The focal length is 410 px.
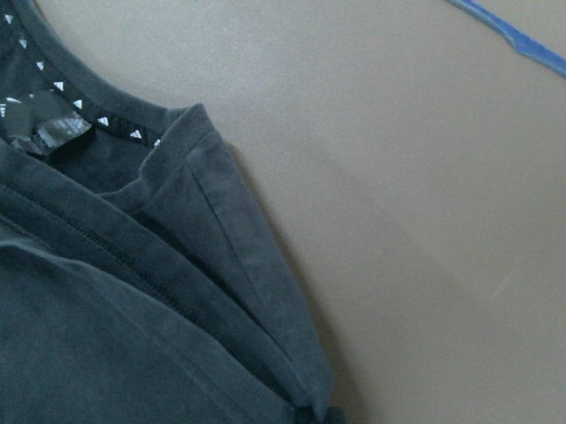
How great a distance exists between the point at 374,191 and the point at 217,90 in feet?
0.32

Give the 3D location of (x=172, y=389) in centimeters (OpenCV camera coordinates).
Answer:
(-4.8, 7.7, 17.6)

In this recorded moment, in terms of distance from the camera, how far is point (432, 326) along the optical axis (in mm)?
186

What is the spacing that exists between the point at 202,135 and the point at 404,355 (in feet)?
0.46

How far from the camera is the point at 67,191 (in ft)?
0.65

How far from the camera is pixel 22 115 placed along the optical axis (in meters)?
0.22

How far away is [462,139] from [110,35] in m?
0.20

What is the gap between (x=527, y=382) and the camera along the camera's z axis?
0.18 metres

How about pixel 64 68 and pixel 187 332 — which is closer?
pixel 187 332

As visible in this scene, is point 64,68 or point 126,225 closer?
point 126,225

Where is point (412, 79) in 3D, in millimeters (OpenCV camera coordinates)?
(63, -65, 201)

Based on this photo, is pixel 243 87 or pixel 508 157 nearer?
pixel 508 157

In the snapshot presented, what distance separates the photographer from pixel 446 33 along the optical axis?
0.658 ft

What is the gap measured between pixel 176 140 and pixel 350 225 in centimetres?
9.3

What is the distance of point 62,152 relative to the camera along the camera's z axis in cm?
21.5

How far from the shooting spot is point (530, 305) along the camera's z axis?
18.0cm

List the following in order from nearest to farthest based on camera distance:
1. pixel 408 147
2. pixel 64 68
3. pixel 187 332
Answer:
pixel 187 332, pixel 408 147, pixel 64 68

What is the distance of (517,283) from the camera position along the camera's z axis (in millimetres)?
182

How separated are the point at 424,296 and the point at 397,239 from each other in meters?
0.03

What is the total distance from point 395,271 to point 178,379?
0.11 m

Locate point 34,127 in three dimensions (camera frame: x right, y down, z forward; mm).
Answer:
(-133, -44, 217)

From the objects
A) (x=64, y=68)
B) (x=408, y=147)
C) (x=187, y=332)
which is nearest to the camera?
(x=187, y=332)

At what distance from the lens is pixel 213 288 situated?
0.606 feet
